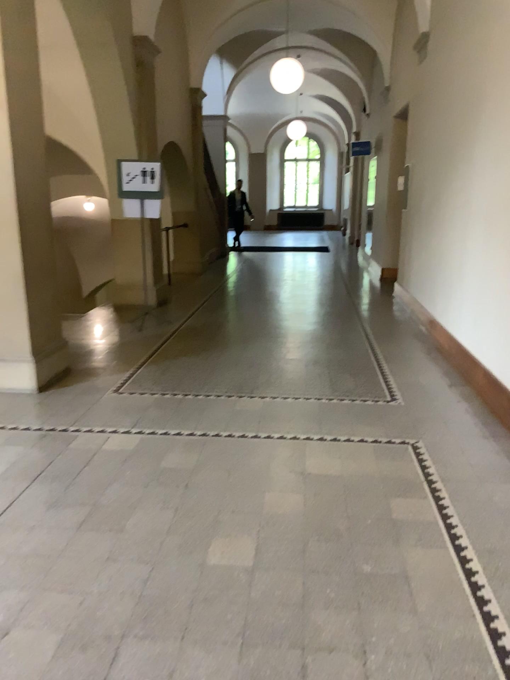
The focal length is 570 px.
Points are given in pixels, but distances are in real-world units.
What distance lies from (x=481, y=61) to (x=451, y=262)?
1545 millimetres

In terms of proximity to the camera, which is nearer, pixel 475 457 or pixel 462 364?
pixel 475 457

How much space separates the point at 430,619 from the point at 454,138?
4018 millimetres

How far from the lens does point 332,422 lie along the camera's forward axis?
12.4 ft

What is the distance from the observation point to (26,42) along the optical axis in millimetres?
4117

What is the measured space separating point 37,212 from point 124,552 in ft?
9.49

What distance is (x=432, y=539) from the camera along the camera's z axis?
2.46m

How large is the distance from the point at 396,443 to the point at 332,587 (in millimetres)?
1453

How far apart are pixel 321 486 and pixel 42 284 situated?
2814 mm

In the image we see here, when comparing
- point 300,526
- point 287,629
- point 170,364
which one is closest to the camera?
point 287,629

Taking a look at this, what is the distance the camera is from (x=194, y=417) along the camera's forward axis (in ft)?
12.7

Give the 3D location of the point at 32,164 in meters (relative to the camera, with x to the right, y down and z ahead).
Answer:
(-1.62, -1.22, 4.13)

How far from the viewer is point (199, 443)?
136 inches

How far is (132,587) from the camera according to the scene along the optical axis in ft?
7.04

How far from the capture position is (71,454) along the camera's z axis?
10.8 ft

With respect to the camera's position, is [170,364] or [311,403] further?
[170,364]

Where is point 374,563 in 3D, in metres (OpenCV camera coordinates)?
(0.49, 0.93, 2.30)

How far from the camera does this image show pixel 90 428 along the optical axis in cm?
368

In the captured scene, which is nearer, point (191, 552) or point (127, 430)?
point (191, 552)

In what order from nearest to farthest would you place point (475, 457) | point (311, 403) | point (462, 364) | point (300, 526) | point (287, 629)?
point (287, 629) < point (300, 526) < point (475, 457) < point (311, 403) < point (462, 364)

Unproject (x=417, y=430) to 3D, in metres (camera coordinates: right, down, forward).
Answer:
(1.05, 0.63, 3.66)

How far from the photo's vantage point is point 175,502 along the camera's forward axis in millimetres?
2764

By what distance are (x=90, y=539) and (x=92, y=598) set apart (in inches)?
15.4
